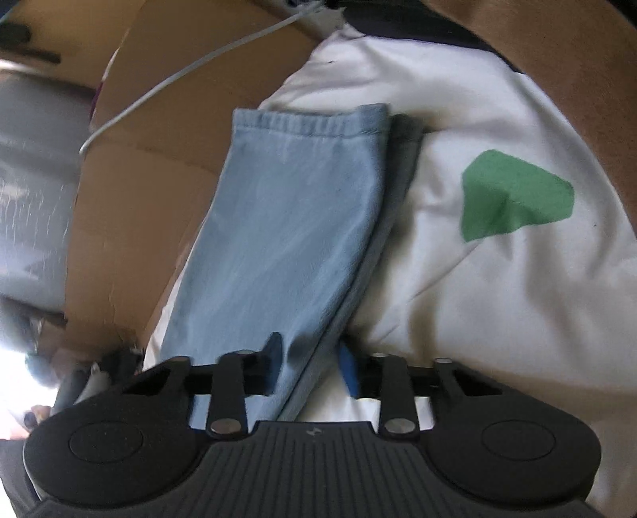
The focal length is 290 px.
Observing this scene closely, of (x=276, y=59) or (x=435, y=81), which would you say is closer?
(x=435, y=81)

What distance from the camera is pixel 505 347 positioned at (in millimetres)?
86

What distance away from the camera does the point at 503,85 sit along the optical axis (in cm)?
10.1

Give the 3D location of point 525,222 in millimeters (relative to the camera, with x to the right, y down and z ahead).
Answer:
(77, -18, 90)

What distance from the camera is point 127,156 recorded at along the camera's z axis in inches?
12.74

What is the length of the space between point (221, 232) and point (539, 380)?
234mm

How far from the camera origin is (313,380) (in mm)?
137

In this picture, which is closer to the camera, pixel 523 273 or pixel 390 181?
pixel 523 273

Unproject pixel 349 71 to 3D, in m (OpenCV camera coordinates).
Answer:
(0.025, -0.158, 0.195)

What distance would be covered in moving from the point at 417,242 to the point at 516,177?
0.05m

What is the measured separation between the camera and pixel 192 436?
0.168 feet

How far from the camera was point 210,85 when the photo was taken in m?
0.28

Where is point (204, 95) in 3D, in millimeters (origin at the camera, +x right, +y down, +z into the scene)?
(-136, -209, 289)

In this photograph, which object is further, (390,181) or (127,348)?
(127,348)

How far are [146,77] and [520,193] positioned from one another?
0.37m

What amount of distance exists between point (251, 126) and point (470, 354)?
23.7 centimetres

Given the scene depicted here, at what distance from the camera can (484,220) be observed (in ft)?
0.34

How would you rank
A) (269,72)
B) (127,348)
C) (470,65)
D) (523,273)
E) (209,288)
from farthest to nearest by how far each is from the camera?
1. (127,348)
2. (269,72)
3. (209,288)
4. (470,65)
5. (523,273)

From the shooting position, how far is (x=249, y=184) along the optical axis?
0.22 m

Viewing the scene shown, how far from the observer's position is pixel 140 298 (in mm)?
556

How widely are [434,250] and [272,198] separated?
0.382 ft

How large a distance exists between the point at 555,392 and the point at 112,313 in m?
0.76

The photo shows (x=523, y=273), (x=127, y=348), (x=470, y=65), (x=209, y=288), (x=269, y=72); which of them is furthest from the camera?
(x=127, y=348)
